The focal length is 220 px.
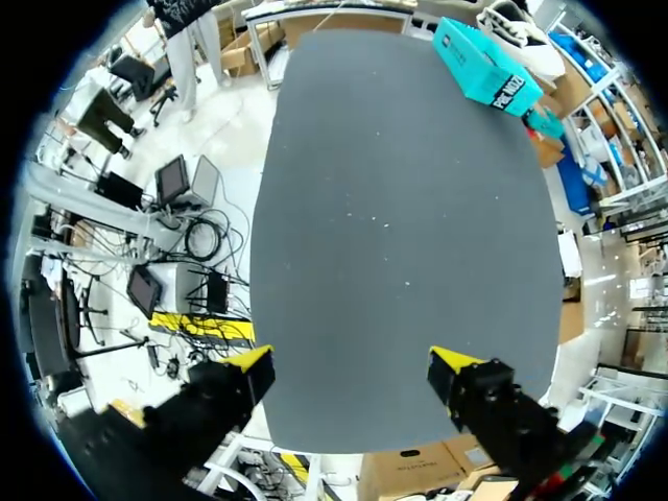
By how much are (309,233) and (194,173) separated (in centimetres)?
90.8

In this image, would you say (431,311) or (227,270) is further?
(227,270)

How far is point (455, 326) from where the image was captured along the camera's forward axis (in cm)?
33.3

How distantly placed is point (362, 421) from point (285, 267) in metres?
0.294

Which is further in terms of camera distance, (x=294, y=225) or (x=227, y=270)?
(x=227, y=270)

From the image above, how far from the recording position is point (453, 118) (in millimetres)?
378

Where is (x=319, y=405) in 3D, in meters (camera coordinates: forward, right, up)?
(0.311, -0.047, -0.232)

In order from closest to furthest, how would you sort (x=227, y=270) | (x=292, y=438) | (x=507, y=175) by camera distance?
(x=292, y=438)
(x=507, y=175)
(x=227, y=270)

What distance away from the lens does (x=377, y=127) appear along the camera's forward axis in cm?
36.4

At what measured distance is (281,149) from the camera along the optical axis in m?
0.352

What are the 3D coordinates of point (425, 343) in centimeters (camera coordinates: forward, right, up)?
(32.9, 12.7, -12.7)

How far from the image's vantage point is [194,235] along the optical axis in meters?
0.965

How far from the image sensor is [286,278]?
330mm

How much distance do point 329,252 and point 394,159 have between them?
20.6 cm

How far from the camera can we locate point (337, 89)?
0.373 metres

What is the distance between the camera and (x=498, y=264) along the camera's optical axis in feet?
1.138

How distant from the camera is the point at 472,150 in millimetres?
369

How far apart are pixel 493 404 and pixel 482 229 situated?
0.384 m

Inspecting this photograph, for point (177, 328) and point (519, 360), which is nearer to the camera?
point (519, 360)

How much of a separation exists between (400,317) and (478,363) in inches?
10.50

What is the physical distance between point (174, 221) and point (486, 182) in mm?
1301

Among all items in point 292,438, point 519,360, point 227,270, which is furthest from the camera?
point 227,270

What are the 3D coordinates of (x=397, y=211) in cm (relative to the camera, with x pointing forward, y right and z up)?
(34.7, 8.1, 9.1)
